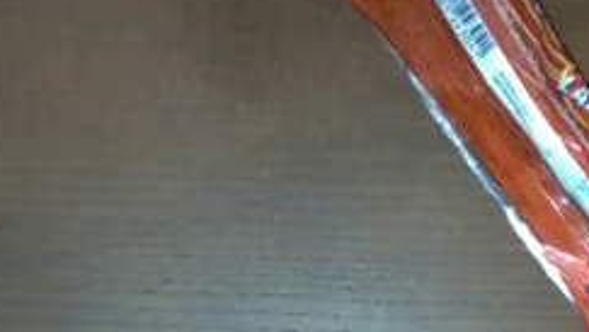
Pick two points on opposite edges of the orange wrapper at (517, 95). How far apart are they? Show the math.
True span: about 4.4 cm
Edge pixels: (451, 139), (571, 60)
Span in the image = sqrt((571 - 451)^2 + (139 - 60)^2) = 144 px
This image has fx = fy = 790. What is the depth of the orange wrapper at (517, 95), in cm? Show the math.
Depth = focal length * true span / span in the image = 790 * 4.4 / 144 = 24.1 cm
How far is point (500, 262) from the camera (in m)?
0.261
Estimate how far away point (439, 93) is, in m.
0.245
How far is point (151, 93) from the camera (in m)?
0.238
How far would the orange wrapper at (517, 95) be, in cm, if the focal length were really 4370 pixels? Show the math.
Depth = focal length * true span / span in the image = 4370 * 4.4 / 144 = 133.5 cm
